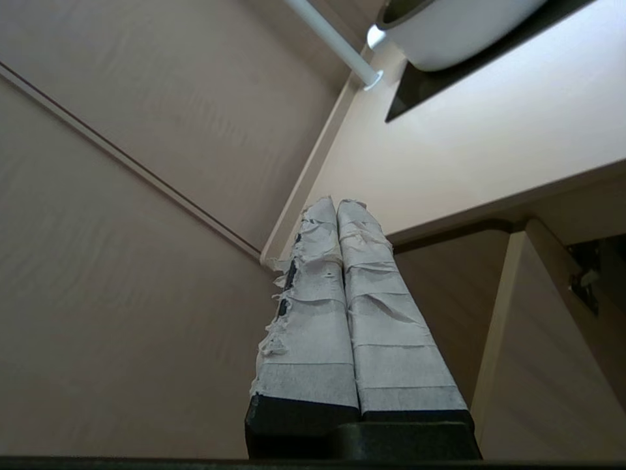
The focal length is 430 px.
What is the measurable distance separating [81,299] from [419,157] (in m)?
0.52

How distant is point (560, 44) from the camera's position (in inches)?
19.28

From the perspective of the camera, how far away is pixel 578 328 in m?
0.44

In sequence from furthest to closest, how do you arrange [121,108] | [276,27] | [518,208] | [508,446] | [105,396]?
[276,27]
[121,108]
[105,396]
[518,208]
[508,446]

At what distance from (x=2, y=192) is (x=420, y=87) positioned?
655mm

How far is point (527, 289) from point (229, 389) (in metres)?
0.50

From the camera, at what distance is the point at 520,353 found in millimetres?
376

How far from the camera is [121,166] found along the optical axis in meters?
0.68

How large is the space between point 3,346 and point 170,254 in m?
0.26

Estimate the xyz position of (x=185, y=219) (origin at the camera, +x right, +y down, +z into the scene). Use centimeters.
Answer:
(-21.9, -2.7, 71.9)

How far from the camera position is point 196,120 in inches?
30.32

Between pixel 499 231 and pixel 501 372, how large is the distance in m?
0.15

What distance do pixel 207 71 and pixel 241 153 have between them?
17.0 centimetres

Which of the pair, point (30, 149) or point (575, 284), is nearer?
point (575, 284)

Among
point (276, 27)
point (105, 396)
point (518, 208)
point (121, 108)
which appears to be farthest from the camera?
point (276, 27)

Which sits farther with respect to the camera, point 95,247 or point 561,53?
point 95,247

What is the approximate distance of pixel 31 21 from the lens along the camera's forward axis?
63.5cm

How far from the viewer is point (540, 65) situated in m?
0.49

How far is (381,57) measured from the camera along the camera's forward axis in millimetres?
967

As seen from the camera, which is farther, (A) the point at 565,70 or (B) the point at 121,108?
(B) the point at 121,108

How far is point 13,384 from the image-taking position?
20.96 inches

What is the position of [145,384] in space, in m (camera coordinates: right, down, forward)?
(-0.253, 0.224, 0.623)

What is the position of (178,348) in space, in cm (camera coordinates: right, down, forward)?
(-21.3, 18.0, 66.3)
